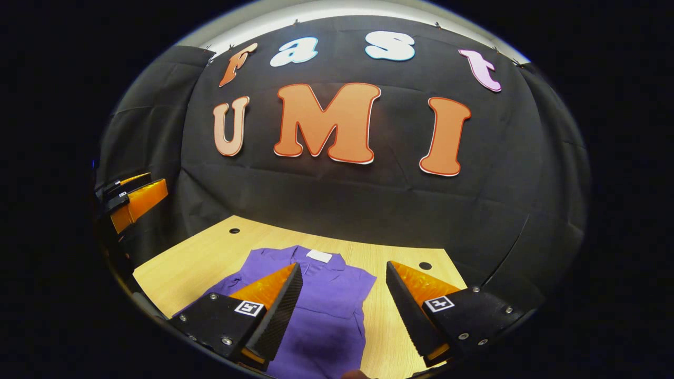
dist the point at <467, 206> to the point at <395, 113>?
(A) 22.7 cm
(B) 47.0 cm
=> B
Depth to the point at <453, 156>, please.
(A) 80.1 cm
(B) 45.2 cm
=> B
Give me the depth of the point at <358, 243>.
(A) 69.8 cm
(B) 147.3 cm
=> A
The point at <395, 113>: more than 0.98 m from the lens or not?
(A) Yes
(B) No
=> B
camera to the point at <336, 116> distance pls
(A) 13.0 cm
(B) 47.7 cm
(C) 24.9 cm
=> B
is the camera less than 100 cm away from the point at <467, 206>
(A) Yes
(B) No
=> A
